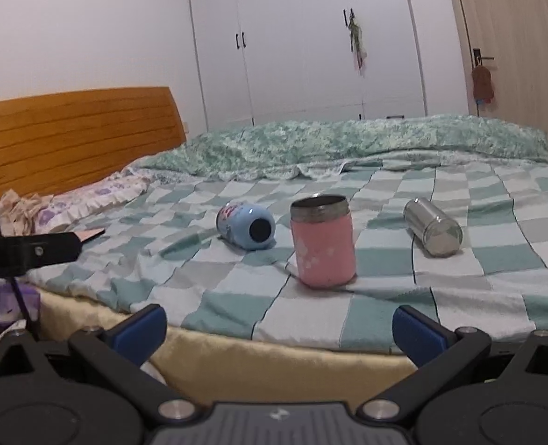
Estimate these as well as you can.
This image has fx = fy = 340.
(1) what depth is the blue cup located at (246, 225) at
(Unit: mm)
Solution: ~618 millimeters
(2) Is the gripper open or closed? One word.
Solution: Open
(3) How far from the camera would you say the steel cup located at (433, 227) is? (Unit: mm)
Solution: ~480 millimeters
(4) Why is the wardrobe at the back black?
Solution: It's white, not black.
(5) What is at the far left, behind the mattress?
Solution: A wooden headboard.
